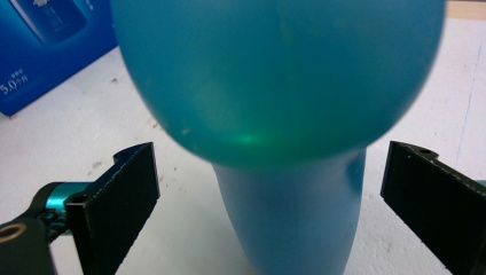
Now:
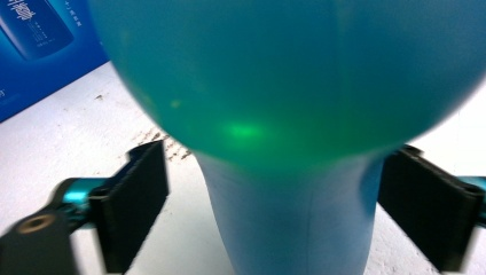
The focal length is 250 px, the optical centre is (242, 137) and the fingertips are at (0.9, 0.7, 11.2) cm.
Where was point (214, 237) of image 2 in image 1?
[225, 216]
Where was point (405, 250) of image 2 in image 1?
[402, 227]
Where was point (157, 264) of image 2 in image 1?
[174, 235]
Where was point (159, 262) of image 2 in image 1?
[176, 234]
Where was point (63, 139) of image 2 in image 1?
[84, 121]
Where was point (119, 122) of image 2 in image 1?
[135, 104]
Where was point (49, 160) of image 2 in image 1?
[73, 142]
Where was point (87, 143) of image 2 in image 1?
[106, 126]
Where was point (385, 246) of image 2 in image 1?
[383, 224]
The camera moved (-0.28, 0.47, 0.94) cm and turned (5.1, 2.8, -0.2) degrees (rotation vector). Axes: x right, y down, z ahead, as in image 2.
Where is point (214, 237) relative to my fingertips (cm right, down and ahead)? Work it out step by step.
In image 1: (225, 216)
Lens distortion: small
Corrected for the turn = (225, 216) rotated by (-5.1, -2.8, 0.2) degrees = (212, 242)
Shift in y = 242 - 237 = 5 px, too small to triangulate
Estimated depth ≈ 16.5 cm
Right of the camera = (x - centre x) · depth / focal length = (214 - 242) · 16.5 / 250 = -1.8 cm
Down from the camera = (y - centre y) · depth / focal length = (237 - 137) · 16.5 / 250 = 6.6 cm
Offset = (right, down, depth) - fingertips = (-1.8, 6.6, 16.5) - (0.9, 0.7, 11.2) = (-2.7, 5.9, 5.3) cm
If I closed now, would that point be between the fingertips? no
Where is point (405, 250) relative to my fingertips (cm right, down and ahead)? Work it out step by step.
In image 1: (402, 227)
Lens distortion: small
Corrected for the turn = (402, 227) rotated by (-5.1, -2.8, 0.2) degrees = (390, 250)
Shift in x = 390 - 405 = -15 px
Pixels from centre = 390 - 242 = 148 px
Depth = (focal length · move right - pixels from centre · move ahead) / shift = (250 · (-0.28) - 148 · 0.94) / (-15) = (-70 - 139.12) / (-15) = -209.12 / (-15) = 13.9 cm
Right of the camera = (x - centre x) · depth / focal length = (405 - 242) · 13.9 / 250 = 9.1 cm
Down from the camera = (y - centre y) · depth / focal length = (250 - 137) · 13.9 / 250 = 6.3 cm
Offset = (right, down, depth) - fingertips = (9.1, 6.3, 13.9) - (0.9, 0.7, 11.2) = (8.2, 5.6, 2.7) cm
If I closed now, would that point be between the fingertips? no
